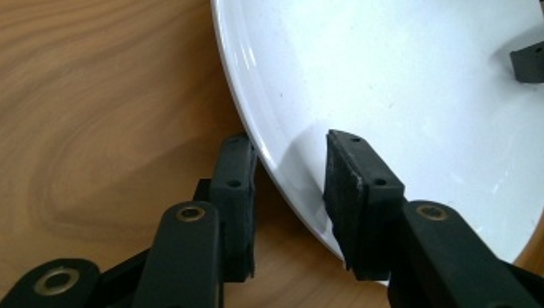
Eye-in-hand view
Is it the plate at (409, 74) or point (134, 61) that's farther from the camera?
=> the plate at (409, 74)
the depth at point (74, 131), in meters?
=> 0.107 m
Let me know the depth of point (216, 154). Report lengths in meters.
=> 0.124 m
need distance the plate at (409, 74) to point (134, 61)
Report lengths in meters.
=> 0.120 m
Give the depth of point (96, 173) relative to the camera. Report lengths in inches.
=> 4.2 in
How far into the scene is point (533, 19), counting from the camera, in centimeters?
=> 19.4 cm
